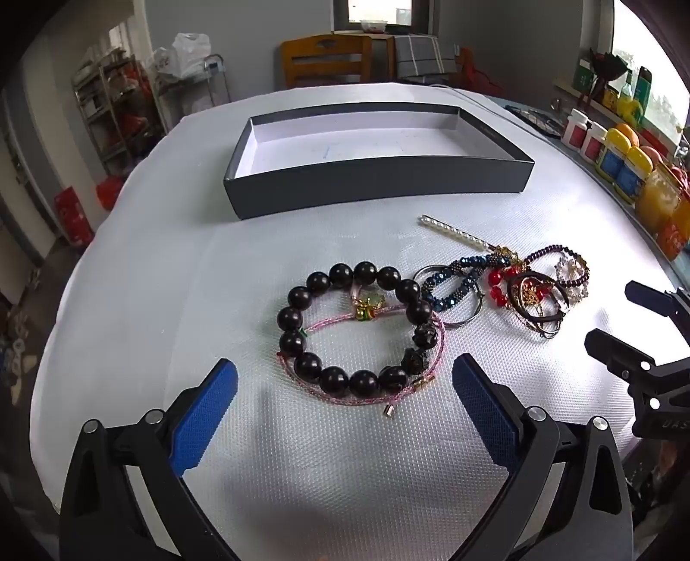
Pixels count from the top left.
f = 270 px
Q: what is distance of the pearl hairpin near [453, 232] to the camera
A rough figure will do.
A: Around 0.19 m.
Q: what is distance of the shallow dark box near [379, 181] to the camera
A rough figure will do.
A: Around 0.20 m.
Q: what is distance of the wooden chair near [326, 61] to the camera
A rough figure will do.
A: Around 0.91 m.
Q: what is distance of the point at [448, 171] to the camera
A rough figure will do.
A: Around 0.20 m.
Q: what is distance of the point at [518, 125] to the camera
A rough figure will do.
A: Around 0.39 m.
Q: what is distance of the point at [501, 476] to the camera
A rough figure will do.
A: Around 0.09 m.
